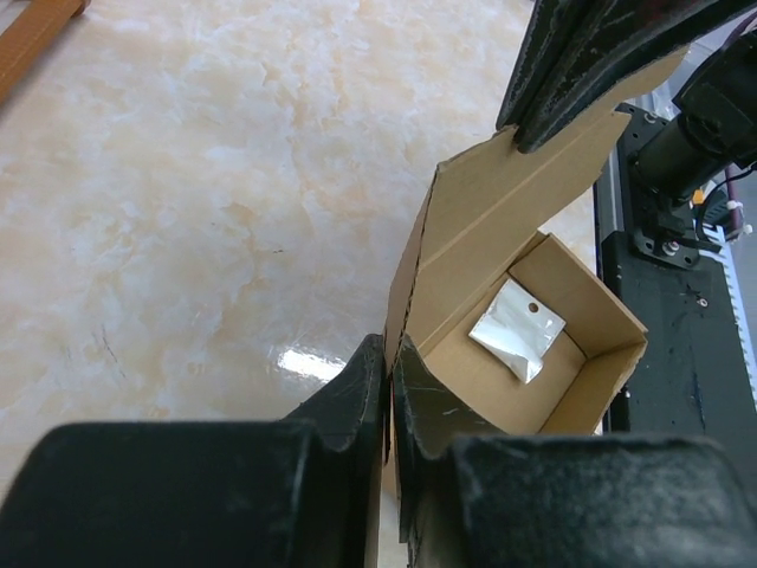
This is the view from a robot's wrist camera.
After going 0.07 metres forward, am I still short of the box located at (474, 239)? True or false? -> False
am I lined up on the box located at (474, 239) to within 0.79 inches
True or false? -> False
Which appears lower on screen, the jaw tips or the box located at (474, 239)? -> The jaw tips
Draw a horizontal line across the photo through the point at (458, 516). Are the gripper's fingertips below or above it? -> Above
